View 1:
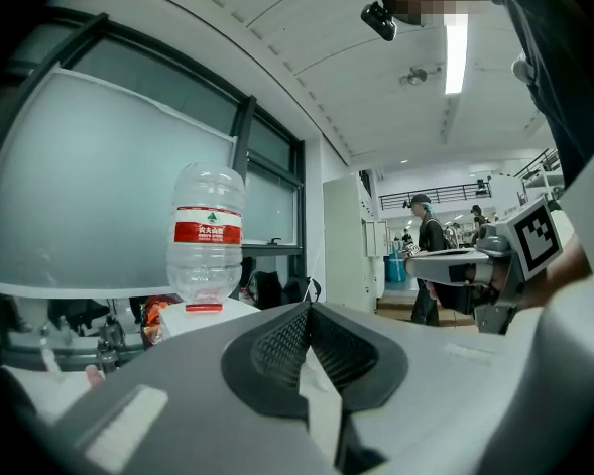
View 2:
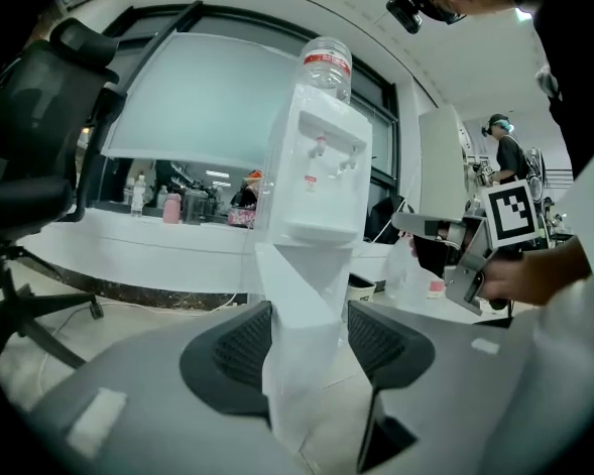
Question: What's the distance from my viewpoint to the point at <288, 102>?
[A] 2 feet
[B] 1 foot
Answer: B

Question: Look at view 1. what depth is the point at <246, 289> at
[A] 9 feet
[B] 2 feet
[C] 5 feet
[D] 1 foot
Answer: C

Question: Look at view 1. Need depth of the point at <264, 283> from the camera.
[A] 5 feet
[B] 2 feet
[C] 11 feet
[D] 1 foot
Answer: A

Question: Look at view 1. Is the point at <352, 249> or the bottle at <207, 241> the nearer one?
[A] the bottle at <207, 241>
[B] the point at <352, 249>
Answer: A

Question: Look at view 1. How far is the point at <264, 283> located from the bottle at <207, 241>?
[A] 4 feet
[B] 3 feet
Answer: A

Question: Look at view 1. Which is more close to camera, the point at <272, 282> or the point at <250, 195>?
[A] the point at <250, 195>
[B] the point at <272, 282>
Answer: A

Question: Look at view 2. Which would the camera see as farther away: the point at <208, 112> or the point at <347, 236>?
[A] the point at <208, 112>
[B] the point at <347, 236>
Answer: A

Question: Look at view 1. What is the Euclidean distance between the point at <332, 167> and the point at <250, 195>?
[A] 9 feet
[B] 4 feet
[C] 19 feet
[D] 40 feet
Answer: B

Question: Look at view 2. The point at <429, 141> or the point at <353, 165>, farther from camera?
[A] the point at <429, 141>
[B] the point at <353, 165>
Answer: A

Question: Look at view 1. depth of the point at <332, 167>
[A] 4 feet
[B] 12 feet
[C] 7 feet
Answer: C

